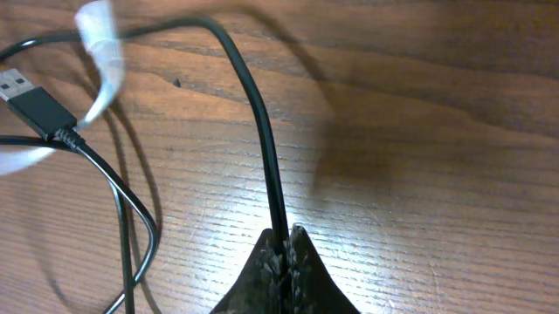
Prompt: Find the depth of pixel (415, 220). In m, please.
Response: 0.12 m

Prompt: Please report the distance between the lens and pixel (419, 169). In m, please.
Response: 0.12 m

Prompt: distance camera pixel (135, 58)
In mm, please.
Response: 142 mm

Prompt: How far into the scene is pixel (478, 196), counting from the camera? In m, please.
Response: 0.11 m

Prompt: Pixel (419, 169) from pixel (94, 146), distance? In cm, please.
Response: 16 cm

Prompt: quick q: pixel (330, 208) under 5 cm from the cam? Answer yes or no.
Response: No

